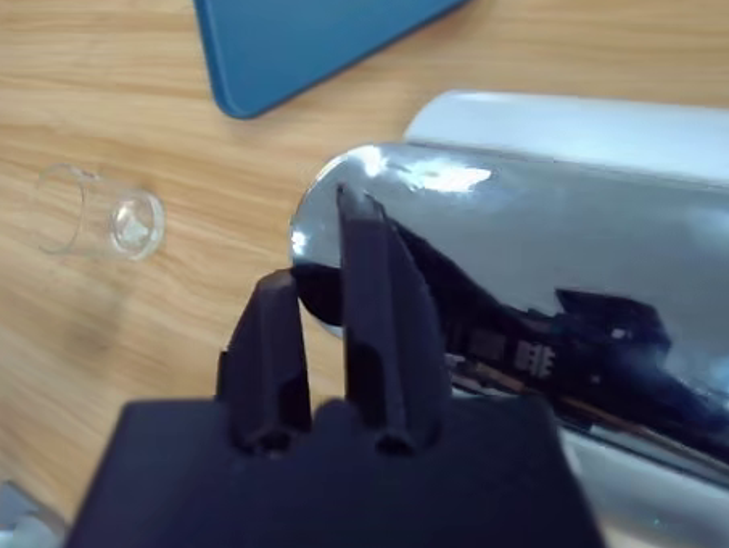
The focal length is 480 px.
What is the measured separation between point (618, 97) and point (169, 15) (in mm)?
393

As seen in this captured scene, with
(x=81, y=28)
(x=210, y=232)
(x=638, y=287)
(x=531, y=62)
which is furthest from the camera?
(x=81, y=28)

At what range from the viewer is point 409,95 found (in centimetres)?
34.9

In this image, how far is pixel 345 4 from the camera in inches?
14.61

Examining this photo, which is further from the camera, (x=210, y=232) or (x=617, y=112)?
(x=210, y=232)

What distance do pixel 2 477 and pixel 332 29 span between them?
571 mm

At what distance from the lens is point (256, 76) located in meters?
0.398

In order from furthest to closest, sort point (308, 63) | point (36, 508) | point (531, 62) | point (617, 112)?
point (36, 508) → point (308, 63) → point (531, 62) → point (617, 112)

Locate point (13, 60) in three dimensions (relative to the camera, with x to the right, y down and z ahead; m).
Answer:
(-0.414, -0.253, 0.543)

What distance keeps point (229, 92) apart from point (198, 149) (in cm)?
5.6

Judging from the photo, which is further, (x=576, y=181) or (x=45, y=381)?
(x=45, y=381)

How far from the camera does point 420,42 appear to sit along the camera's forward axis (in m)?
0.349

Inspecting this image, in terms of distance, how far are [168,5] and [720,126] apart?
1.606 ft

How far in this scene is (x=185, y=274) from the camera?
416 millimetres

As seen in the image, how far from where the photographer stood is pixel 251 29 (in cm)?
40.4

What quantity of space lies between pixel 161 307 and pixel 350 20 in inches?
11.29

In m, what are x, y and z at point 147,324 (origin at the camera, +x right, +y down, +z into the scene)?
(-0.200, 0.047, 0.429)

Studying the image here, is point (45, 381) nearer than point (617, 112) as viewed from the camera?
No

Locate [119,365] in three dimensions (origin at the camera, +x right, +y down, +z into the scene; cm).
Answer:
(-23.2, 8.6, 43.8)

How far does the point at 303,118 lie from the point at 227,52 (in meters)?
0.102

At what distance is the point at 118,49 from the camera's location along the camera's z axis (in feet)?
1.553

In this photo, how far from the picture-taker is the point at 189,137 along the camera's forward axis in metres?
0.427

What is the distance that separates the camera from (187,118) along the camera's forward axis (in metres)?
0.430
